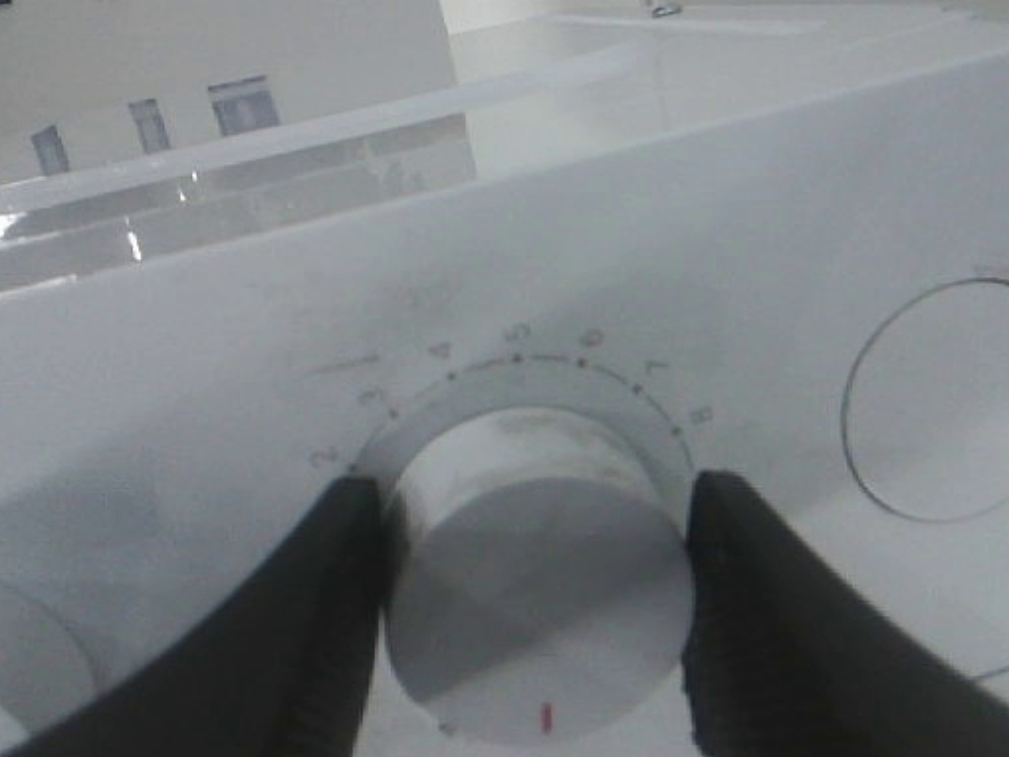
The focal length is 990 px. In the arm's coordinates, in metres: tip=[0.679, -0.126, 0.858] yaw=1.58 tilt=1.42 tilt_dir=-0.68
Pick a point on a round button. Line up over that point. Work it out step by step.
Round button: pixel (962, 401)
Spot straight below the gripper: (527, 555)
Error right in the picture: about -0.007 m (measured in the arm's xy plane; from this camera angle, the point appears right of the landing spot)
Error up in the picture: about -0.009 m (measured in the arm's xy plane; from this camera angle, the point appears above the landing spot)
Picture right, in the arm's axes = (cos(yaw), sin(yaw)) = (cos(1.58), sin(1.58)) = (-0.009, 1.000)
Picture up, in the arm's axes = (-sin(yaw), cos(yaw)) = (-1.000, -0.009)
Move = error right * picture right + error up * picture up = -0.007 * (-0.009, 1.000) + (-0.009) * (-1.000, -0.009) = (0.009, -0.007) m
Target = tip + move = (0.679, -0.126) + (0.009, -0.007) = (0.688, -0.133) m
Distance to move = sqrt(0.009^2 + (-0.007)^2) = 0.011 m
Lined up to begin with (within 0.02 m)? 0.011 < 0.02, so yes
